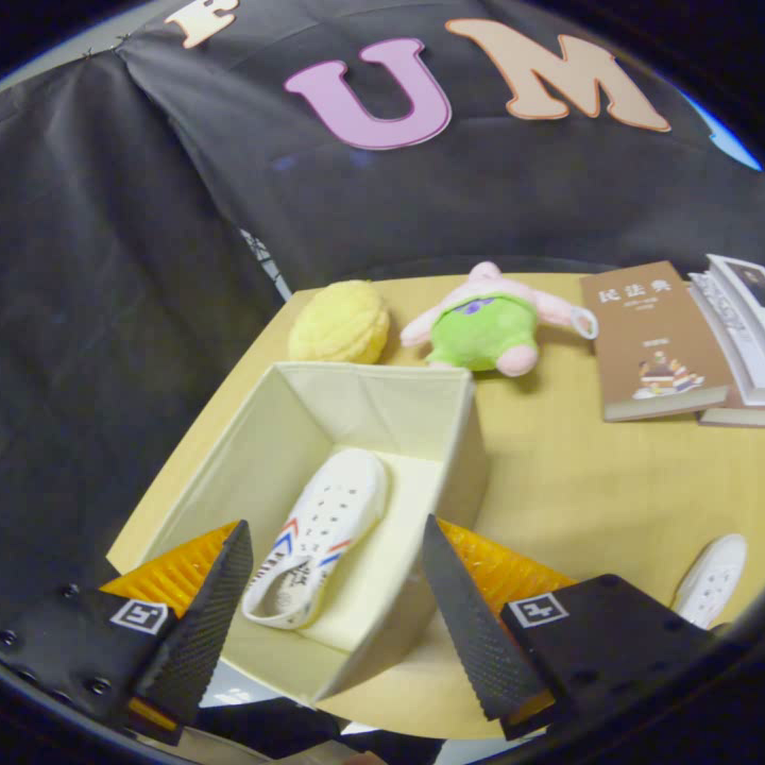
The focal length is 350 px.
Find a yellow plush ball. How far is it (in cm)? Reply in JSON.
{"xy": [339, 333], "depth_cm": 49.1}
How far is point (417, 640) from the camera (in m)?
0.24
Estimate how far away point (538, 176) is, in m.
0.45
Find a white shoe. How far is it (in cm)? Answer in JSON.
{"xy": [339, 506], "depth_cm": 32.8}
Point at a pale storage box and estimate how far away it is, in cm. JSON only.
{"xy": [320, 407], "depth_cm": 36.5}
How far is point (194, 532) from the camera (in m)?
0.27
